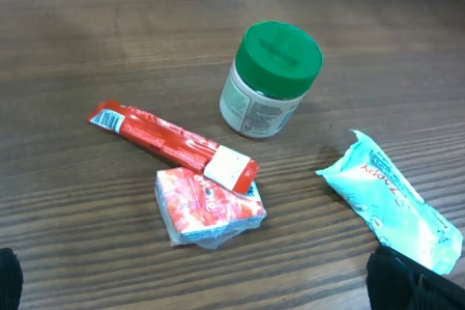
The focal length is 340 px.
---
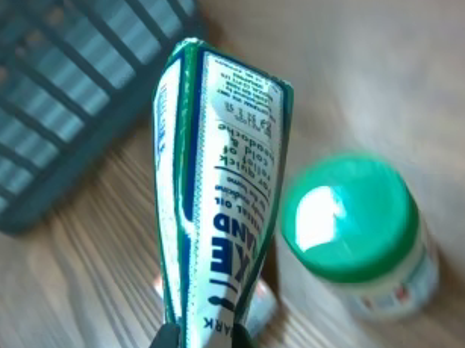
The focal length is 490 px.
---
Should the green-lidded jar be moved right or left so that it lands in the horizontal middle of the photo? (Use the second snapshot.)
left

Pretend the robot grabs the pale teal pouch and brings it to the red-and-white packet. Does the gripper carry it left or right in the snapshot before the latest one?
left

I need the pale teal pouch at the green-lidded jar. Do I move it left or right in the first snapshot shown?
left

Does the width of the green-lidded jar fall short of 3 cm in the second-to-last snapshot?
no

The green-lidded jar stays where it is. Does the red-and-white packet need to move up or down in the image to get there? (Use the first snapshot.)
up

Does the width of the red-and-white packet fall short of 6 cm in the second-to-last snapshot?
yes

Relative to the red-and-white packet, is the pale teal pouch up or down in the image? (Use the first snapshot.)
down

